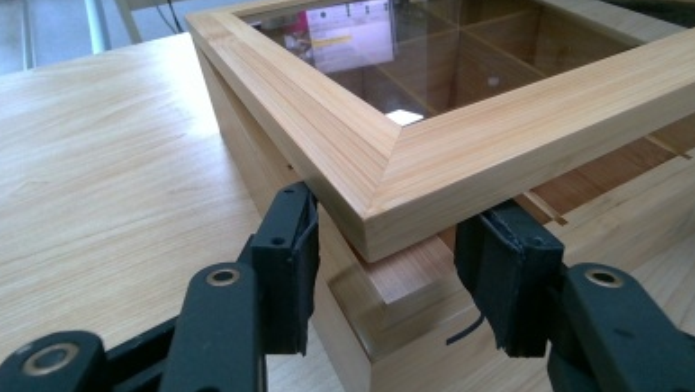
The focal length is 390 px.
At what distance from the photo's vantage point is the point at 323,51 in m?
0.26

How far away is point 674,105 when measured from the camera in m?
0.10

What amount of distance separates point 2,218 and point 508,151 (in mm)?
290

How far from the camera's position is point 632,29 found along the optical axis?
21.5 centimetres

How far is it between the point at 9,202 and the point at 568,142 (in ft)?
1.01

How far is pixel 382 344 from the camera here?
10.8 centimetres

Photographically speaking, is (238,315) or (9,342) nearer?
(238,315)

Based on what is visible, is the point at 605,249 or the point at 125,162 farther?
the point at 125,162

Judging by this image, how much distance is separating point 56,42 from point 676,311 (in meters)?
2.48

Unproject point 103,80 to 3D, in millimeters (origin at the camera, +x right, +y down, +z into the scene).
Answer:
(-221, -105, 354)

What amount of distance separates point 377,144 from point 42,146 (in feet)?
1.00

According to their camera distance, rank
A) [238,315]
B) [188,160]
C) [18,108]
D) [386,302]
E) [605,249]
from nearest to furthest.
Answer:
[238,315]
[386,302]
[605,249]
[188,160]
[18,108]

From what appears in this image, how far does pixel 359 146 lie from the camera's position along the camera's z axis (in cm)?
9.2

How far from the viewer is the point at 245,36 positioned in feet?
0.63

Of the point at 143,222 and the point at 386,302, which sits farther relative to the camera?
the point at 143,222

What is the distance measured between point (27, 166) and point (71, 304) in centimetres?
13.6

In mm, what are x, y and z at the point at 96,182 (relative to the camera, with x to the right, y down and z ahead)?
(-166, -9, 259)

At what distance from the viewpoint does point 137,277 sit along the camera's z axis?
20.7 centimetres

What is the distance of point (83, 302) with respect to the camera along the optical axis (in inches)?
7.78

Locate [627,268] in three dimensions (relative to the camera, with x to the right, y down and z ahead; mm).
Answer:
(138, 36, 188)

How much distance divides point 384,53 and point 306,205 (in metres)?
0.21

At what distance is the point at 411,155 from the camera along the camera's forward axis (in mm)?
86

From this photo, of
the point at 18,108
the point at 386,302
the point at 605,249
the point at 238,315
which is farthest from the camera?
the point at 18,108
